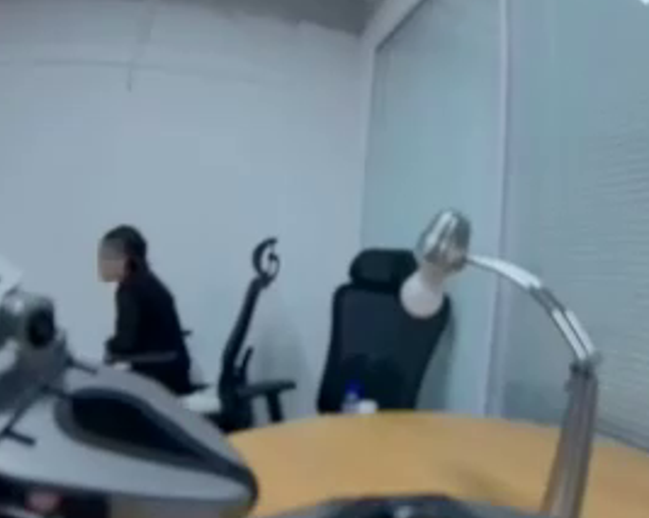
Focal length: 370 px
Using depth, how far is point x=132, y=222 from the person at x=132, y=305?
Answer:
It comes to 75 cm.
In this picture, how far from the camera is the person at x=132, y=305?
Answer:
It's 142 cm away.
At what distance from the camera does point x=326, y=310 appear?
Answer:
The camera is 213 cm from point x=326, y=310.
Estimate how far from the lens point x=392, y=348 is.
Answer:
126 cm from the camera.
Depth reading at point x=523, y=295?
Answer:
Depth: 88 cm.
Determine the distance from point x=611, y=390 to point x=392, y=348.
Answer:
Somewhere around 77 cm.
